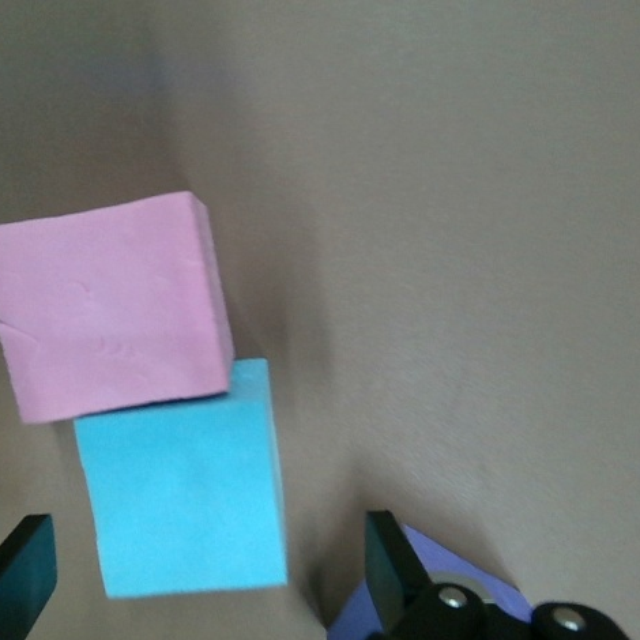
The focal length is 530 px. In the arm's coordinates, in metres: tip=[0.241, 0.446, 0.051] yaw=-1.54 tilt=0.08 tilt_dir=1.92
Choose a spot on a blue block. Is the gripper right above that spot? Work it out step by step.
Blue block: at (184, 482)
Where the gripper would land: (210, 520)
Offset right in the image ≈ -0.007 m
Offset up in the image ≈ 0.014 m
Image right, in the arm's axes = (cos(yaw), sin(yaw)) = (cos(-1.54), sin(-1.54)) = (0.031, -1.000)
Image up, in the arm's axes = (-sin(yaw), cos(yaw)) = (1.000, 0.031)
Move = offset right × image right + offset up × image up = -0.007 × (0.031, -1.000) + 0.014 × (1.000, 0.031) = (0.014, 0.007) m
Target = tip + move = (0.241, 0.446) + (0.014, 0.007) = (0.255, 0.453) m
Length of the move = √(0.014² + 0.007²) = 0.016 m
Lined up (within 0.02 m)? 0.016 < 0.02, so yes
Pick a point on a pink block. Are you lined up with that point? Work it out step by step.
Pink block: at (108, 323)
Where the gripper would land: (210, 520)
Offset right in the image ≈ -0.027 m
Offset up in the image ≈ 0.063 m
Image right, in the arm's axes = (cos(yaw), sin(yaw)) = (cos(-1.54), sin(-1.54)) = (0.031, -1.000)
Image up, in the arm's axes = (-sin(yaw), cos(yaw)) = (1.000, 0.031)
Move = offset right × image right + offset up × image up = -0.027 × (0.031, -1.000) + 0.063 × (1.000, 0.031) = (0.062, 0.029) m
Target = tip + move = (0.241, 0.446) + (0.062, 0.029) = (0.303, 0.475) m
Length of the move = √(0.062² + 0.029²) = 0.068 m
Lined up (within 0.02 m)? 0.068 ≥ 0.02, so no
